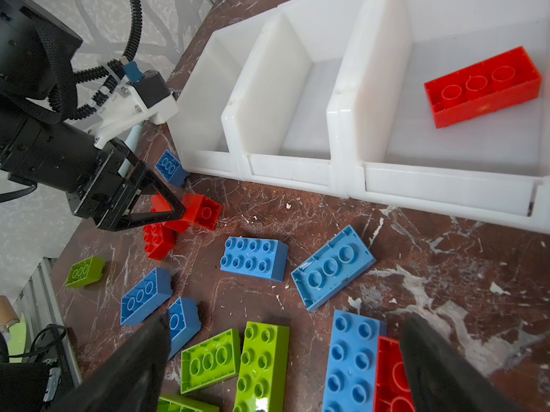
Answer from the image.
Suppose the blue brick near (340, 261) and the blue lego near (145, 297) traded spots. Would the blue brick near (340, 261) then be nearer the camera than the blue lego near (145, 297)? no
Which side edge, right or left, would the red lego near (500, 83) leave the frame through if it took the longest horizontal path out? left
If this were one lens of a stereo pair, which would show the smaller disparity between left and right images: the blue lego near (145, 297) or the red lego near (500, 83)? the blue lego
With col = int(2 * x / width), which index would the red lego near (500, 83) get, column 1 or column 0? column 1
Pulling a string tight with the blue brick near (340, 261) as the anchor and the lime green brick near (209, 359) as the far end, which way does it stretch in the image, left or right? left
As the wrist camera sees it, which direction, left or right, takes the gripper away from contact with the lime green brick near (209, 359)? right
